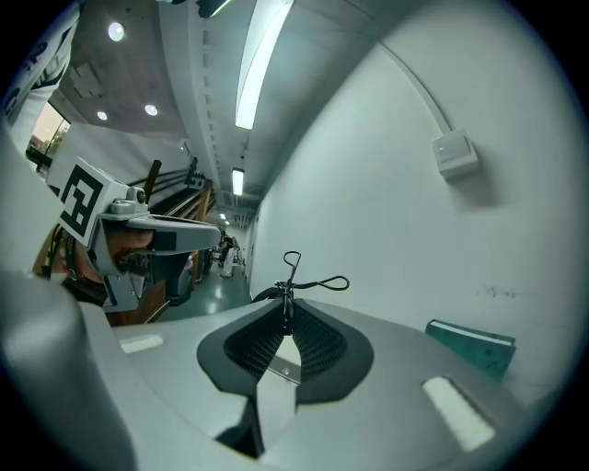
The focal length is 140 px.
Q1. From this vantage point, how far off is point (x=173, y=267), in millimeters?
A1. 135mm

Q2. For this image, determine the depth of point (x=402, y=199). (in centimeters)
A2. 29.5cm

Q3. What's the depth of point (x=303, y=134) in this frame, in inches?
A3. 44.3in

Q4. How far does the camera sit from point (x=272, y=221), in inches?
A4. 66.7in

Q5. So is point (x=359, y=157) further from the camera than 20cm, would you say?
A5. yes

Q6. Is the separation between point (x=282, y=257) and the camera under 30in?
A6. no

